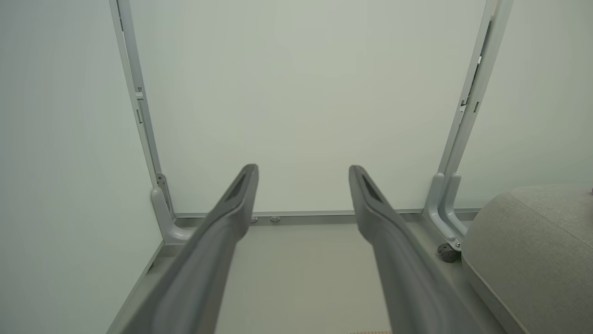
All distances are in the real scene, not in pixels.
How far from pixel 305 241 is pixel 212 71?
0.60 metres

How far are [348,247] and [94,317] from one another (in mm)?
659

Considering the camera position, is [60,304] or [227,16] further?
[227,16]

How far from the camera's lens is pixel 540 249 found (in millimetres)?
413

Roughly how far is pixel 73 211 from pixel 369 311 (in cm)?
65.9

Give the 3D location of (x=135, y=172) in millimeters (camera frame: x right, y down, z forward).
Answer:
(-372, 29, 515)

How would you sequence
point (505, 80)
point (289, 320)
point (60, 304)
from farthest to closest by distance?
1. point (505, 80)
2. point (289, 320)
3. point (60, 304)

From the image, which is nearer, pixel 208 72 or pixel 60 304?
pixel 60 304

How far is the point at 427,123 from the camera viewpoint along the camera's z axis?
0.71 m

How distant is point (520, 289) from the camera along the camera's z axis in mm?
436

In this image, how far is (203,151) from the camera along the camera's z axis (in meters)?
0.68

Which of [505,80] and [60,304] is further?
[505,80]

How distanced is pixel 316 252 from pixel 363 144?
38.0cm

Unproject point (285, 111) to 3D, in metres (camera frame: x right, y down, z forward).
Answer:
(-0.032, -0.139, 0.651)

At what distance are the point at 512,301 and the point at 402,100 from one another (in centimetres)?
54.3

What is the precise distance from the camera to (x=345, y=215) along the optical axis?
918 millimetres

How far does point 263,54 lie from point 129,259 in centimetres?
58.2

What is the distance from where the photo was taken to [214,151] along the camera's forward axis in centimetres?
68.1

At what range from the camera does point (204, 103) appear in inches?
24.40

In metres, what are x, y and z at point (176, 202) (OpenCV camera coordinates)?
(-0.397, 0.140, 0.743)

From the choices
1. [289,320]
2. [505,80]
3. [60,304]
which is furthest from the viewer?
[505,80]

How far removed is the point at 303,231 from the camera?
0.82m

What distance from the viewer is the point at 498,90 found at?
67.9 cm
